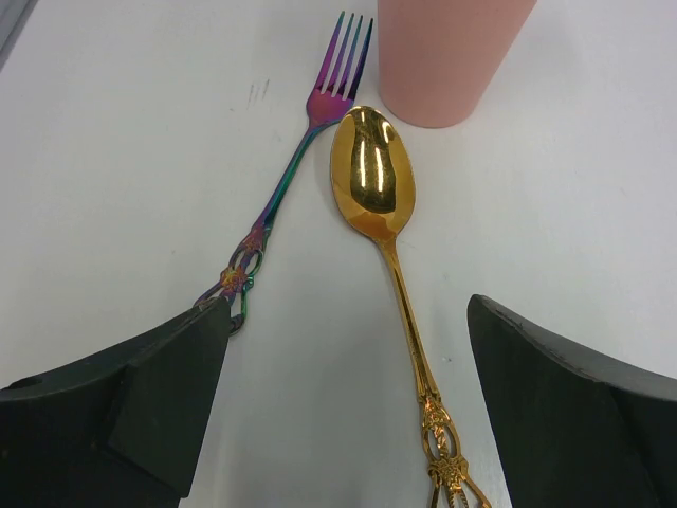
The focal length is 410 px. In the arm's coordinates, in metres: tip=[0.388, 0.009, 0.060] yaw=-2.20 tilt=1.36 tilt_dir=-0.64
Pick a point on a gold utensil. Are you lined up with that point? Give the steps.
Gold utensil: at (372, 177)
Where the gripper would land, going straight down: (345, 341)
Gap right in the picture: about 0.013 m
Gap up in the picture: about 0.074 m
Picture right, in the arm's axes = (cos(yaw), sin(yaw)) = (cos(-2.20), sin(-2.20)) = (-0.589, -0.808)
Picture up, in the arm's axes = (-sin(yaw), cos(yaw)) = (0.808, -0.589)
Move = gap right * picture right + gap up * picture up = 0.013 * (-0.589, -0.808) + 0.074 * (0.808, -0.589) = (0.052, -0.054) m
Goal = tip + move = (0.388, 0.009) + (0.052, -0.054) = (0.440, -0.045) m
Length of the move = sqrt(0.052^2 + (-0.054)^2) = 0.075 m
Lined up (within 0.02 m)? 0.075 >= 0.02, so no
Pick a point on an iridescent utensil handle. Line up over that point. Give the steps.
Iridescent utensil handle: at (236, 280)
Where the gripper would land, going straight down: (345, 341)
Gap right in the picture: about -0.053 m
Gap up in the picture: about 0.028 m
Picture right, in the arm's axes = (cos(yaw), sin(yaw)) = (cos(-2.20), sin(-2.20)) = (-0.589, -0.808)
Picture up, in the arm's axes = (-sin(yaw), cos(yaw)) = (0.808, -0.589)
Move = gap right * picture right + gap up * picture up = -0.053 * (-0.589, -0.808) + 0.028 * (0.808, -0.589) = (0.054, 0.026) m
Goal = tip + move = (0.388, 0.009) + (0.054, 0.026) = (0.442, 0.035) m
Length of the move = sqrt(0.054^2 + 0.026^2) = 0.060 m
Lined up before moving (within 0.02 m)? 0.060 >= 0.02, so no
